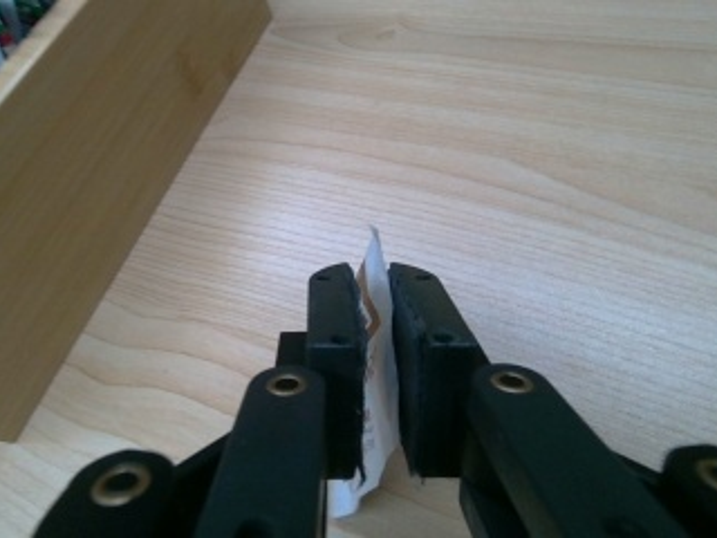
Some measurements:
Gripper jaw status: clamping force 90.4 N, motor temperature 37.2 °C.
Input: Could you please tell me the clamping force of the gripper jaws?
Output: The clamping force of the gripper jaws is 90.4 N.
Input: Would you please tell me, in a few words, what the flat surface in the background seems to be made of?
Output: Light-coloured wood or wood laminate
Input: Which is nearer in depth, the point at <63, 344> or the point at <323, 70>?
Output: the point at <63, 344>
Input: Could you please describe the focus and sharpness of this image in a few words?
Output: Slightly soft and grainy
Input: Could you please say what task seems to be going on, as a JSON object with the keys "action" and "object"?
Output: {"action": "gripping", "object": "thin white packet with printed markings"}
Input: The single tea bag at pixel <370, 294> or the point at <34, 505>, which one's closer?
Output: the single tea bag at pixel <370, 294>
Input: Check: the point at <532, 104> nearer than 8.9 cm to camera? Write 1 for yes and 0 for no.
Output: 0
